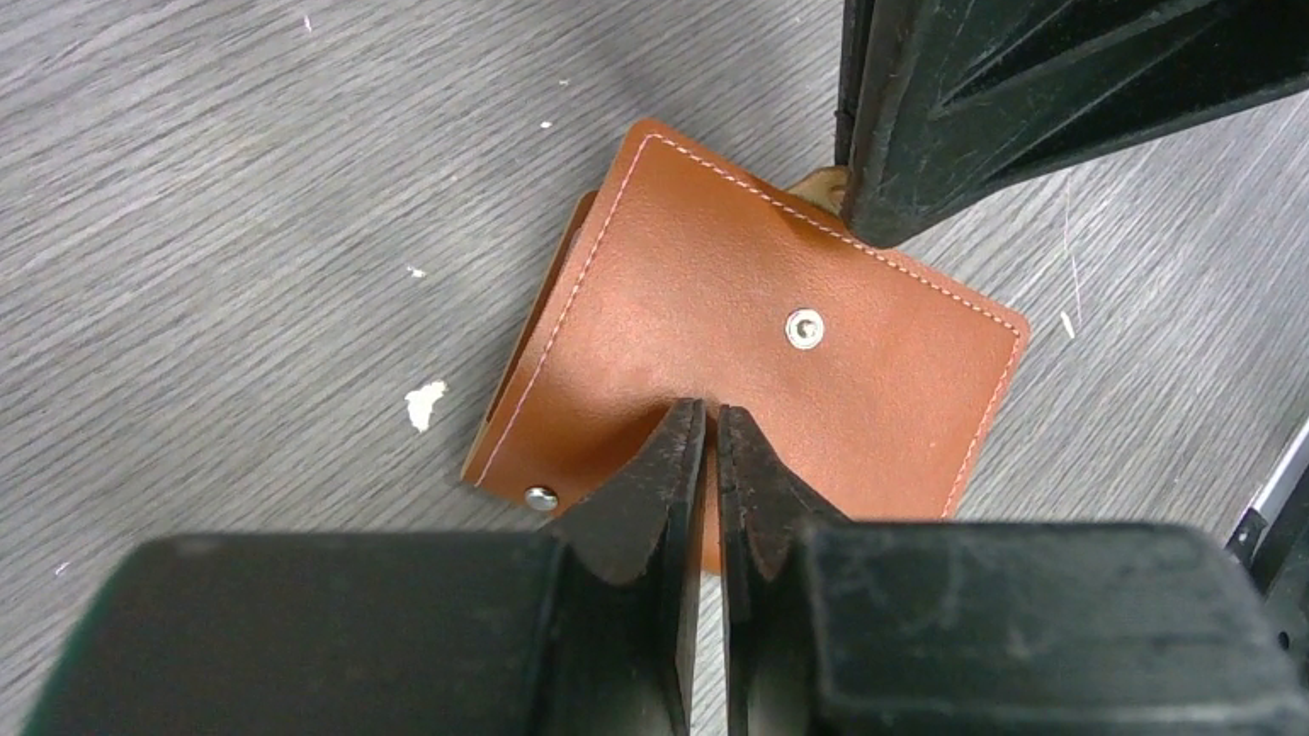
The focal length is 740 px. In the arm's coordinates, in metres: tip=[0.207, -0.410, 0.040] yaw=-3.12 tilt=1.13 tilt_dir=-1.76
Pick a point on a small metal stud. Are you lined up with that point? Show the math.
Small metal stud: pixel (803, 323)
Going straight down, the gripper lands at: (669, 429)
Error right in the picture ≈ 0.020 m
Error up in the picture ≈ 0.021 m
Picture right, in the arm's axes = (cos(yaw), sin(yaw)) = (cos(-3.12), sin(-3.12)) = (-1.000, -0.022)
Picture up, in the arm's axes = (-sin(yaw), cos(yaw)) = (0.022, -1.000)
Move = error right × picture right + error up × picture up = 0.020 × (-1.000, -0.022) + 0.021 × (0.022, -1.000) = (-0.020, -0.021) m
New position = tip + move = (0.207, -0.410) + (-0.020, -0.021) = (0.187, -0.431) m
Length of the move = √((-0.020)² + (-0.021)²) = 0.029 m
Lined up (within 0.02 m)? 0.029 ≥ 0.02, so no
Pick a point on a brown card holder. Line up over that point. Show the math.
Brown card holder: pixel (697, 255)
Going straight down, the gripper lands at: (669, 429)
Error right in the picture ≈ -0.003 m
Error up in the picture ≈ 0.033 m
Picture right, in the arm's axes = (cos(yaw), sin(yaw)) = (cos(-3.12), sin(-3.12)) = (-1.000, -0.022)
Picture up, in the arm's axes = (-sin(yaw), cos(yaw)) = (0.022, -1.000)
Move = error right × picture right + error up × picture up = -0.003 × (-1.000, -0.022) + 0.033 × (0.022, -1.000) = (0.004, -0.033) m
New position = tip + move = (0.207, -0.410) + (0.004, -0.033) = (0.211, -0.443) m
Length of the move = √(0.004² + (-0.033)²) = 0.033 m
Lined up already (within 0.02 m)? 0.033 ≥ 0.02, so no
